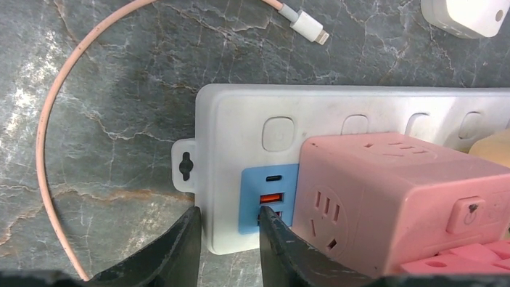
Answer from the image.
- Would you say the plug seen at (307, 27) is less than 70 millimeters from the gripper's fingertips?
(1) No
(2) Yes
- (1)
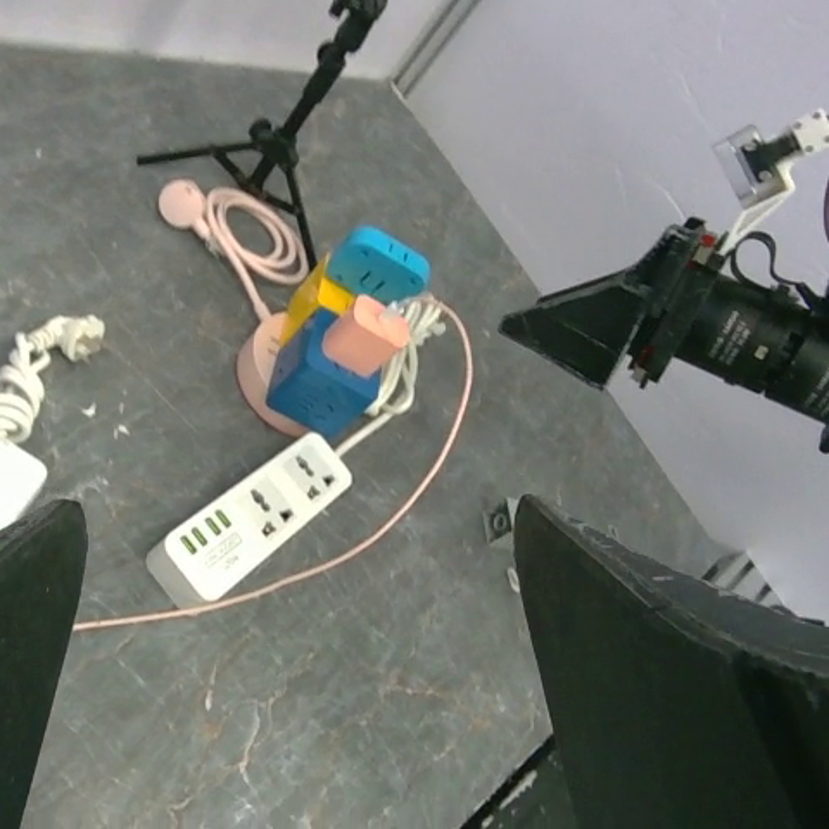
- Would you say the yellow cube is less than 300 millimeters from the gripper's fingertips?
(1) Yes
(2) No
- (2)
